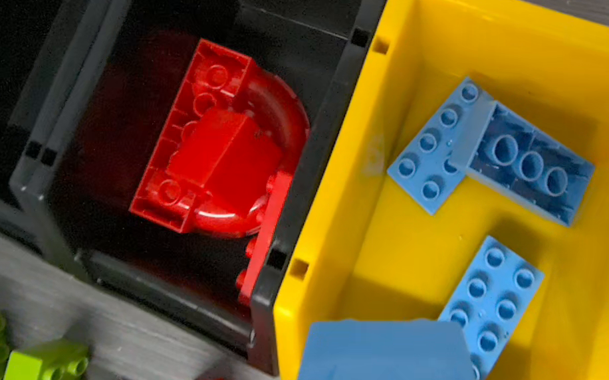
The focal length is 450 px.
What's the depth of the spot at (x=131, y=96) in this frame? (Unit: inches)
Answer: Roughly 9.1 inches from the viewpoint.
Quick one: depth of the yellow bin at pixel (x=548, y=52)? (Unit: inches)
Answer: 6.4 inches.
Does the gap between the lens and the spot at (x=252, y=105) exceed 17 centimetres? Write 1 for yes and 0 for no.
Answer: 1
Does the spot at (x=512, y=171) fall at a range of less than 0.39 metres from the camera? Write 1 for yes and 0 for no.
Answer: 1
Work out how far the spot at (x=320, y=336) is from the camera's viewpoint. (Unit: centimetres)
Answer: Depth: 8.9 centimetres.
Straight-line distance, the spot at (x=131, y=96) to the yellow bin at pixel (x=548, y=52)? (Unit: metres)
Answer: About 0.192 metres.
